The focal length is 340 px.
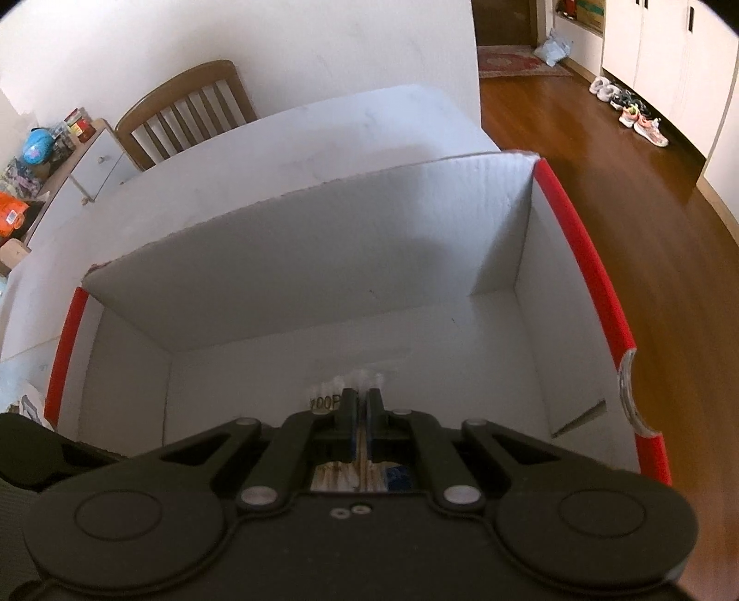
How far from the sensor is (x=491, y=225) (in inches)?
5.78

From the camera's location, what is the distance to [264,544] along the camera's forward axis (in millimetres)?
44

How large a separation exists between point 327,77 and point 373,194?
0.94m

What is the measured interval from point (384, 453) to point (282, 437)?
3.0 cm

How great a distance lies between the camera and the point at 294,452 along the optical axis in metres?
0.07

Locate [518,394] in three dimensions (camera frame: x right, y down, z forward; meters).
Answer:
(0.081, 0.039, 0.162)

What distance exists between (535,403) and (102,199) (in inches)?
27.76

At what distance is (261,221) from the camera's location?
5.54 inches

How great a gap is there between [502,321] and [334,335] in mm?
97

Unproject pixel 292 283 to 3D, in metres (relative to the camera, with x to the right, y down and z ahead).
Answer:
(-0.036, -0.018, 0.176)

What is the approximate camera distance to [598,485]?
0.05m

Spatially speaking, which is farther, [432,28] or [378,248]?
[432,28]

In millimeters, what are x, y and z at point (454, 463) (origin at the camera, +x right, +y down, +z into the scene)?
(20, 31, 68)

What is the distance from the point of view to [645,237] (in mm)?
864

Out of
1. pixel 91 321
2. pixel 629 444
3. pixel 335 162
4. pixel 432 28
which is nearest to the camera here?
pixel 629 444

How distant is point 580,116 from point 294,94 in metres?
1.36

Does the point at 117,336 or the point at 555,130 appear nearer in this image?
the point at 117,336

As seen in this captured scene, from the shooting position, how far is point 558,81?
139.7cm

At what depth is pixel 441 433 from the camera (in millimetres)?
83

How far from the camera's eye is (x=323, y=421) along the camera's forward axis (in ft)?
0.31

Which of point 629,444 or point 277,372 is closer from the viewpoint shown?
point 629,444

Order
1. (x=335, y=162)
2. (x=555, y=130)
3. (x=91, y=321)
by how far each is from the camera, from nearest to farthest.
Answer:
(x=91, y=321) → (x=335, y=162) → (x=555, y=130)

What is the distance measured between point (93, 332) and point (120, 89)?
0.96 metres
